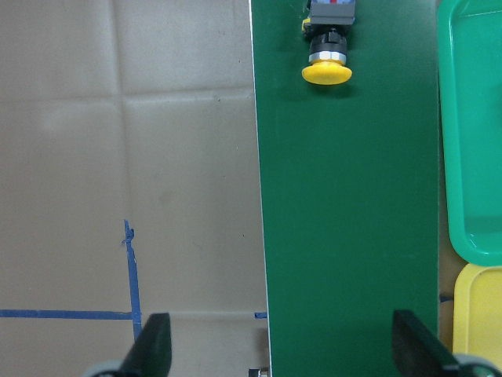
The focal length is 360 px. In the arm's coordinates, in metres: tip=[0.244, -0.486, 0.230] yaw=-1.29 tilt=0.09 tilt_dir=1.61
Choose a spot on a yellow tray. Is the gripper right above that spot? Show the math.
Yellow tray: pixel (478, 287)
Going straight down, the gripper lands at: (283, 242)
Offset right in the image ≈ 0.199 m
Offset up in the image ≈ -0.061 m
Image right, in the arm's axes = (cos(yaw), sin(yaw)) = (cos(-1.29), sin(-1.29)) = (0.277, -0.961)
Image up, in the arm's axes = (-sin(yaw), cos(yaw)) = (0.961, 0.277)
Move = offset right × image right + offset up × image up = 0.199 × (0.277, -0.961) + (-0.061) × (0.961, 0.277) = (-0.003, -0.208) m
Goal = tip + move = (0.244, -0.486) + (-0.003, -0.208) = (0.241, -0.694) m
Length of the move = √((-0.003)² + (-0.208)²) = 0.208 m
Lined up (within 0.02 m)? 0.208 ≥ 0.02, so no
